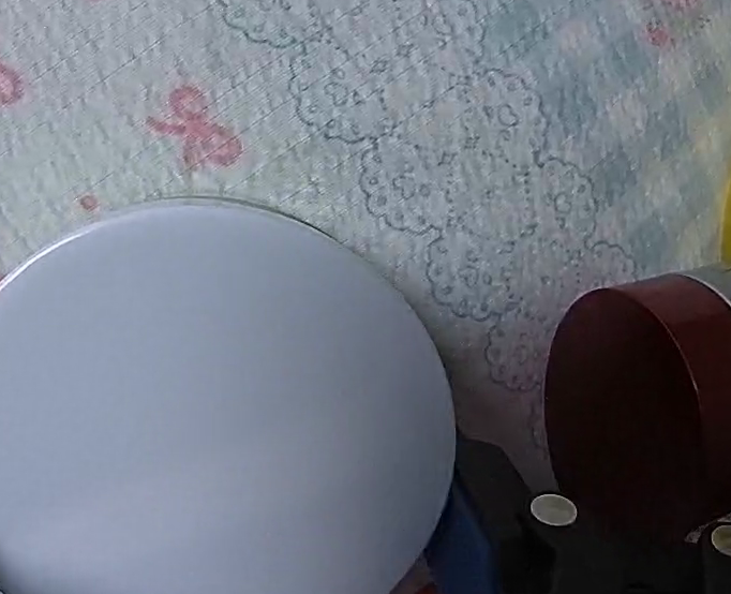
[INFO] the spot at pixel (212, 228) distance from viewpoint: 72 mm
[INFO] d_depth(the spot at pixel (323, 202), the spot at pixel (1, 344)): 45 mm
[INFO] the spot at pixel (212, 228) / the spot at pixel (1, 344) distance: 28 mm
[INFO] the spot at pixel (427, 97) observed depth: 113 mm
